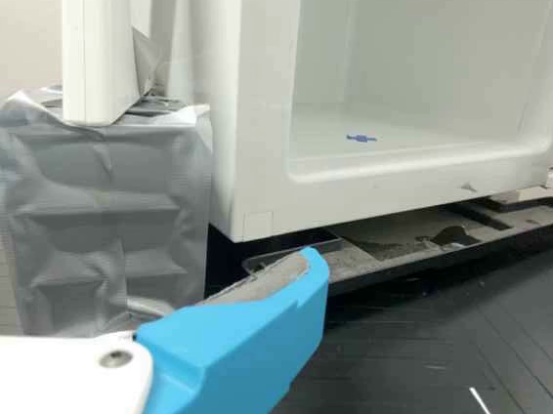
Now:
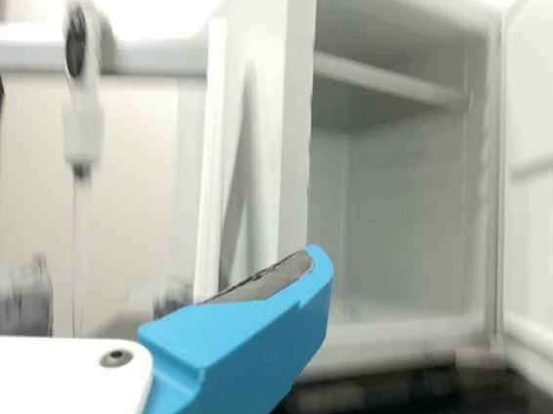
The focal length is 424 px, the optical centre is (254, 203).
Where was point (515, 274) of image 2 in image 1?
out of view
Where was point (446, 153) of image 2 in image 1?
out of view
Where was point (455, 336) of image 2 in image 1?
[506, 175]
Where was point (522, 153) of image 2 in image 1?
out of view
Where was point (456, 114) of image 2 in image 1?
out of view
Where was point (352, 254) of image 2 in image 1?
[359, 63]
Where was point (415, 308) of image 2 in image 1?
[447, 135]
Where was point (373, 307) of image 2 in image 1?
[389, 134]
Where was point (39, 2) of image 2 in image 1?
out of view
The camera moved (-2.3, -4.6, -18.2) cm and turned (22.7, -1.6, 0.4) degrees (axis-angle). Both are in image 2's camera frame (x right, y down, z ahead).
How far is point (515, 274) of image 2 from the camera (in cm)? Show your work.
Match in image 1: out of view, so can't triangulate
Depth ~ 49.2 cm
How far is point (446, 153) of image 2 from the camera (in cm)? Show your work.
Match in image 1: out of view, so can't triangulate
Depth ~ 59.3 cm
